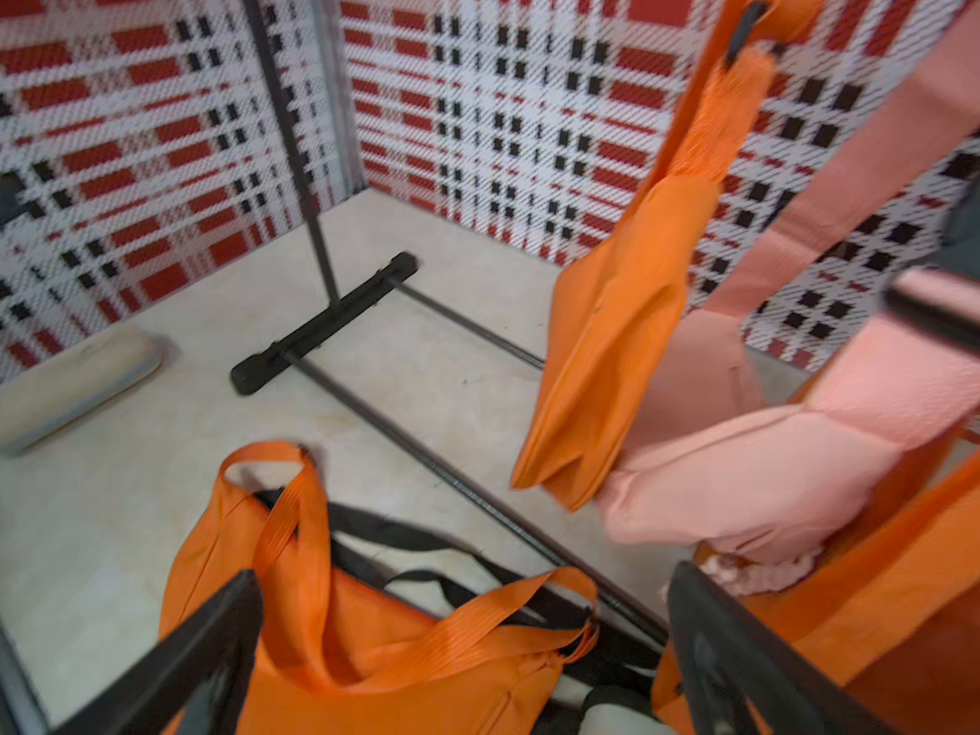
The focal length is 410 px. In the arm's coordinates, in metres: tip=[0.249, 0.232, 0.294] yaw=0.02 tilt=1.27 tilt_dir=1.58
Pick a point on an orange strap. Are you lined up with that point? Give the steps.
Orange strap: pixel (501, 610)
Where the gripper would land, going straight down: below the image
Gap right in the image ~ 0.042 m
Gap up in the image ~ 0.075 m
Image right, in the arm's axes = (cos(yaw), sin(yaw)) = (cos(0.02), sin(0.02)) = (1.000, 0.020)
Image up, in the arm's axes = (-sin(yaw), cos(yaw)) = (-0.020, 1.000)
Move = gap right * image right + gap up * image up = 0.042 * (1.000, 0.020) + 0.075 * (-0.020, 1.000) = (0.041, 0.076) m
Goal = tip + move = (0.249, 0.232) + (0.041, 0.076) = (0.290, 0.308) m
Length of the move = sqrt(0.041**2 + 0.076**2) = 0.086 m
Lined up (within 0.02 m)? 0.086 >= 0.02, so no
